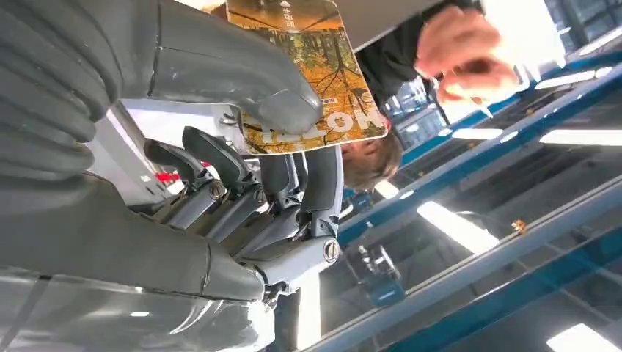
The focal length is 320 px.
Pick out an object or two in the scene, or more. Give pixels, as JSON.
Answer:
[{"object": "card", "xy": [311, 81]}]

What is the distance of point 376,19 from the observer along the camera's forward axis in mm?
394

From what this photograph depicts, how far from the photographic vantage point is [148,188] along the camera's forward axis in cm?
144.6

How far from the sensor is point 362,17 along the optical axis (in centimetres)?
39.6
